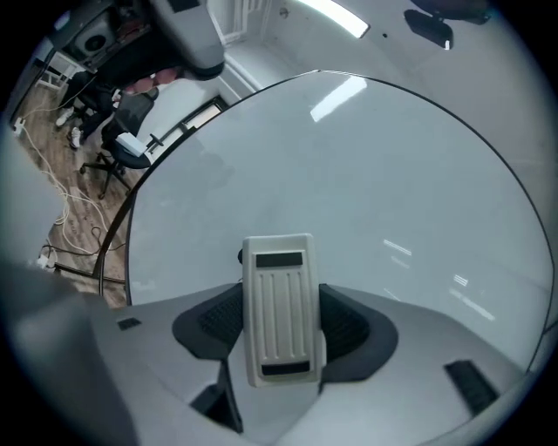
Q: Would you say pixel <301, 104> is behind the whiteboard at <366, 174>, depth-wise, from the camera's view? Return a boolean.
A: true
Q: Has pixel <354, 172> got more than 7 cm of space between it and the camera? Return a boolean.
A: true
